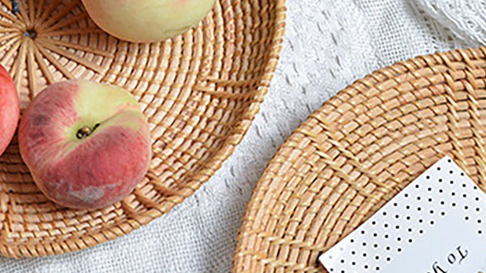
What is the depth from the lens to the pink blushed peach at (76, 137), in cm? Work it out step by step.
Opposite edges: (18, 145), (151, 145)
Physical size across the view ~ 9.6 cm
Size in pixels = 151 - 18 = 133 px
Focal length ~ 850 px
Distance = focal length * physical size / size in pixels = 850 * 9.6 / 133 = 61.4 cm
